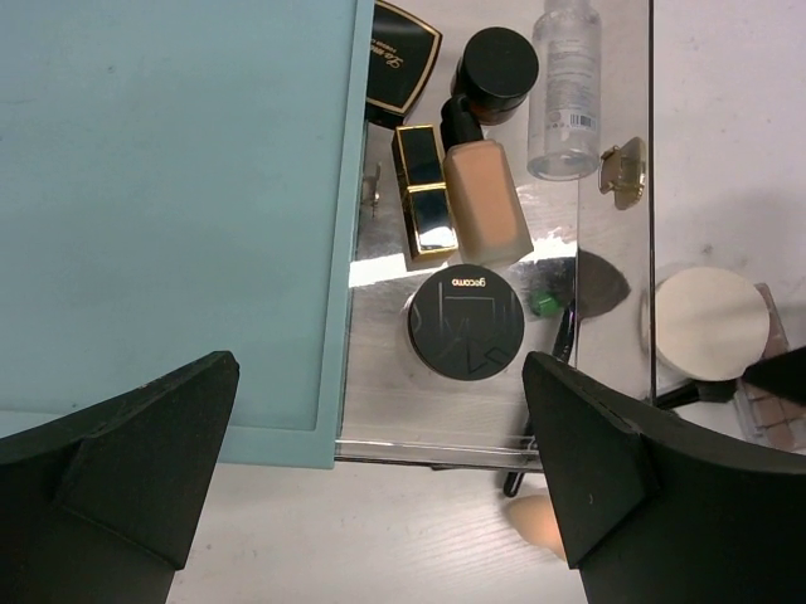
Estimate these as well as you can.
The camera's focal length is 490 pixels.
If the photo is revealed on screen with a downward wipe, which of the black round compact or the gold lipstick shows up first?

the gold lipstick

If you read the image row by row starting at the top edge, which of the gold lipstick or the black jar comes up first?

the black jar

